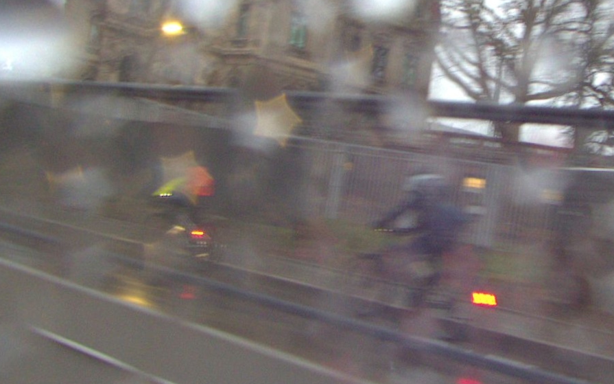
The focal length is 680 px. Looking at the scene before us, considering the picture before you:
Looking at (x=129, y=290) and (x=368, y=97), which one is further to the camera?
(x=368, y=97)

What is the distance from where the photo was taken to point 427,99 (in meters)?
59.0

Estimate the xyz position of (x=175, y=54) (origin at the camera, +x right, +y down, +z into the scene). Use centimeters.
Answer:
(-773, -799, 4415)

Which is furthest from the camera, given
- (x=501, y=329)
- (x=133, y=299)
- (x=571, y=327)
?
(x=571, y=327)

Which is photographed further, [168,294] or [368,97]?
[368,97]

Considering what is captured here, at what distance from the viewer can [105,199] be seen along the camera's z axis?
18.7 m

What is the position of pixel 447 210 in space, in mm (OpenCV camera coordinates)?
(1518, 186, 7165)

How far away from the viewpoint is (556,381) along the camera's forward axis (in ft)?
29.3

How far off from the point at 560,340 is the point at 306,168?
7.64 meters

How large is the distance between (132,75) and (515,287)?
2973 centimetres

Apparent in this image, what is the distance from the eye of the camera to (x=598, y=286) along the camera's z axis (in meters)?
9.05

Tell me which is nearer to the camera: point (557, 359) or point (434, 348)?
point (434, 348)

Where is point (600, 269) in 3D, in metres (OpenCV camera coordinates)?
(4.17, 1.04, 9.06)

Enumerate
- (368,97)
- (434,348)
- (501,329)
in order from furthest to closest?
(368,97), (501,329), (434,348)

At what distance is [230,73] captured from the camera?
5346 cm

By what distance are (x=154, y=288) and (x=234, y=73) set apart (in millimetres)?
50358

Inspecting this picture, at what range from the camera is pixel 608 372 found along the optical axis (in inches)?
263

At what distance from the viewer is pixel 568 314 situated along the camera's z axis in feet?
29.6

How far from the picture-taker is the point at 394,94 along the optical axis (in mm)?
58120

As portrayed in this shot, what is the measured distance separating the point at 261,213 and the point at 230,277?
11867 millimetres

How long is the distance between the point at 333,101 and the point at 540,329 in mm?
25494

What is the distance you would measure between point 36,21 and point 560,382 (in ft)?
123

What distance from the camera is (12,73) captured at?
34.7 meters
